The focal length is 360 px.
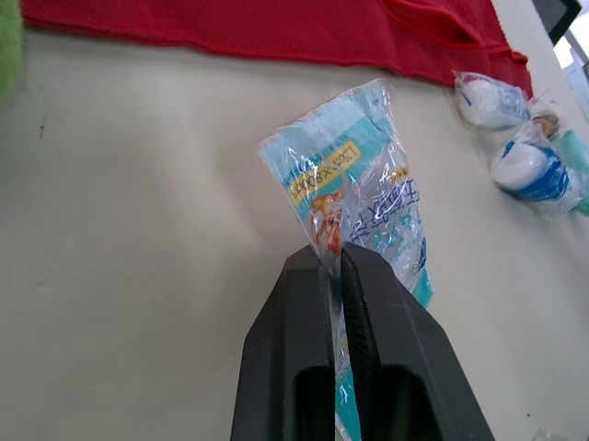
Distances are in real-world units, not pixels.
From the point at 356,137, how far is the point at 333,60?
0.076 meters

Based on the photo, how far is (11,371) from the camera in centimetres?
6.9

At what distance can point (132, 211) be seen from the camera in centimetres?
9.2

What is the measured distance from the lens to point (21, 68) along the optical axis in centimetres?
8.7

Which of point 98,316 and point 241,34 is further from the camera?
point 241,34

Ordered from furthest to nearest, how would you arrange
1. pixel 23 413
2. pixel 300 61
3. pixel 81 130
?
1. pixel 300 61
2. pixel 81 130
3. pixel 23 413

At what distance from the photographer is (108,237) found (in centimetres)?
8.7

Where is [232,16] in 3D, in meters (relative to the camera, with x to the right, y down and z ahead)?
(-0.024, -0.076, 0.134)

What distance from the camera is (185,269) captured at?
9.6cm

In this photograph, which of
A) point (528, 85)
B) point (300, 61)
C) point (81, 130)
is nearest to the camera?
point (81, 130)

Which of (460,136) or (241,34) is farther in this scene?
(460,136)

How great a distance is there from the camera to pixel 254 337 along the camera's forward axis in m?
0.067

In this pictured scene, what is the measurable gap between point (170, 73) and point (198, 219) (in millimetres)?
48

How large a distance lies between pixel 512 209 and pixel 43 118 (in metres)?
0.278

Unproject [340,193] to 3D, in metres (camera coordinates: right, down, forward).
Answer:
(0.013, -0.008, 0.106)

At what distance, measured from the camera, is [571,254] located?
306mm

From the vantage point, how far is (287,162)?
102mm

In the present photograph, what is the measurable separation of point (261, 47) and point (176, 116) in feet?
0.180

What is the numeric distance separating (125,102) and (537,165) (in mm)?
235

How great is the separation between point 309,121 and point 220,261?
0.159 ft

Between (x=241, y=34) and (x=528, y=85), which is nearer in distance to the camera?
(x=241, y=34)

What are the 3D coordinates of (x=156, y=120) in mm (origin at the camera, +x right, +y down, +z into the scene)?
(-40, -29, 104)

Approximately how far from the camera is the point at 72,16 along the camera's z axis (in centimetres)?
9.6
